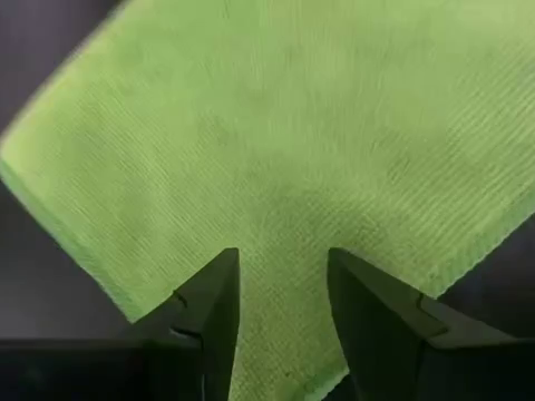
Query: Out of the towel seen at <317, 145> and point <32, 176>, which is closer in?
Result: towel seen at <317, 145>
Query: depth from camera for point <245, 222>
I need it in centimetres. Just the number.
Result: 14.1
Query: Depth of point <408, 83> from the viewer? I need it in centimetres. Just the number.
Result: 13.4
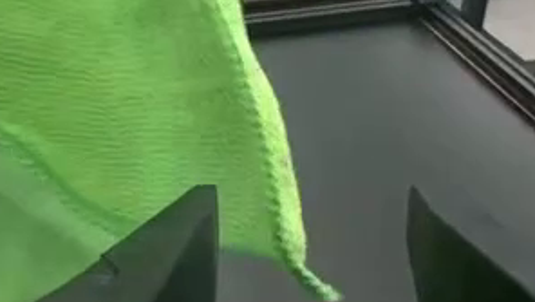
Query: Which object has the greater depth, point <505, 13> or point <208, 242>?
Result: point <505, 13>
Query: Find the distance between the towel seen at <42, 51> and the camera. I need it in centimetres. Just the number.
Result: 13.7
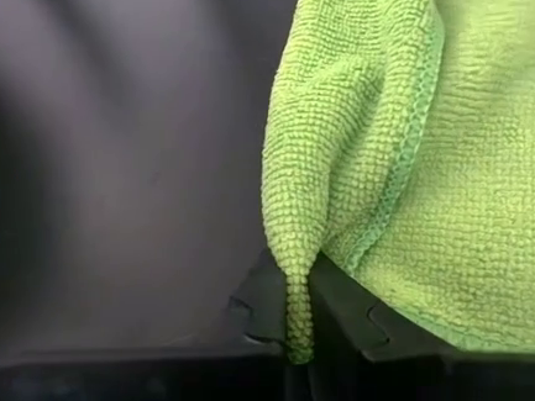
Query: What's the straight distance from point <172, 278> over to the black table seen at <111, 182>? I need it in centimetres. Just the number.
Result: 5.3
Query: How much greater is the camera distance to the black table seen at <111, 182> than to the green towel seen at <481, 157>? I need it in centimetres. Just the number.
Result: 5.7
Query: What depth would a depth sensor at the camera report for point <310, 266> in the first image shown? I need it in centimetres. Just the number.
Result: 13.2
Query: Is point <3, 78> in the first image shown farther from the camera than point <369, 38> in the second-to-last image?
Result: no
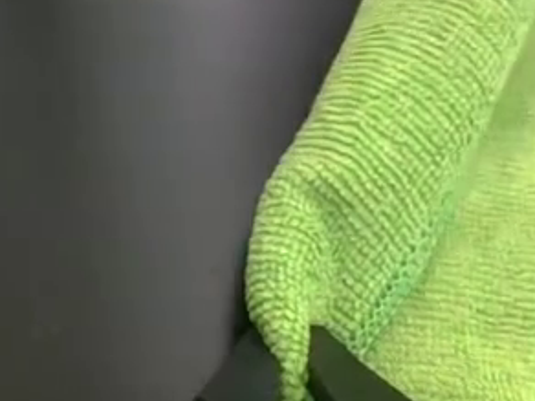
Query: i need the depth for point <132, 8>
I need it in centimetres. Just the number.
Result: 14.7
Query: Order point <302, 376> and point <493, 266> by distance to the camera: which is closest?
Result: point <302, 376>
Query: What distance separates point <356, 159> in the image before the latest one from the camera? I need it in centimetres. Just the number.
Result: 10.6
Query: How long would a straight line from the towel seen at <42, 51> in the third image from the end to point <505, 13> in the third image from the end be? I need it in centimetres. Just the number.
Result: 282.2
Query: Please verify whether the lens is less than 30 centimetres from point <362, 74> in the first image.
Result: yes
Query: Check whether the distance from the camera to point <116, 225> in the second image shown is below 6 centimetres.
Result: no
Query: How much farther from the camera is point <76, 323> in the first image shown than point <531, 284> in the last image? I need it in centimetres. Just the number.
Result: 2.9
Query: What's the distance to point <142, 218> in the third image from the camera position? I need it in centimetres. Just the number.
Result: 14.9
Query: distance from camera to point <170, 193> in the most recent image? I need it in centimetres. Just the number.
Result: 12.4
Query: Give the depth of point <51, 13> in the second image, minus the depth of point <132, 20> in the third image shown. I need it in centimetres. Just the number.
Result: -6.1
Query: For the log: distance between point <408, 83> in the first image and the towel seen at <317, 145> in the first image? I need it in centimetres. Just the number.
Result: 4.0
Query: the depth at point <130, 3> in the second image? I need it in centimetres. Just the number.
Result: 12.5
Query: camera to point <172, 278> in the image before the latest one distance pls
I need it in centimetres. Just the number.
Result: 13.6
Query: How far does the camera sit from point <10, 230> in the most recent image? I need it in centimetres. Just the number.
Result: 11.4
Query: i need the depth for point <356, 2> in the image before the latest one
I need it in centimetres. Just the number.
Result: 12.5
